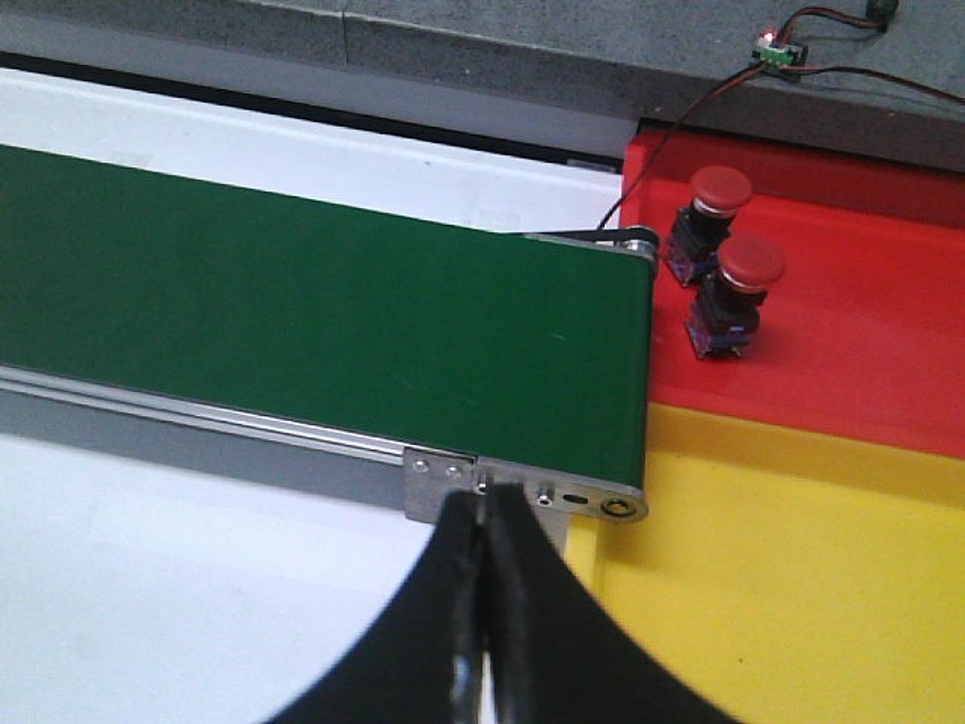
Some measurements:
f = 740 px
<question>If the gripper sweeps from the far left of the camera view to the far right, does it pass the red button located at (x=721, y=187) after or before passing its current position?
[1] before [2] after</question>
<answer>[2]</answer>
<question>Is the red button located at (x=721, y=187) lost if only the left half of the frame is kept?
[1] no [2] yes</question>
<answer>[2]</answer>
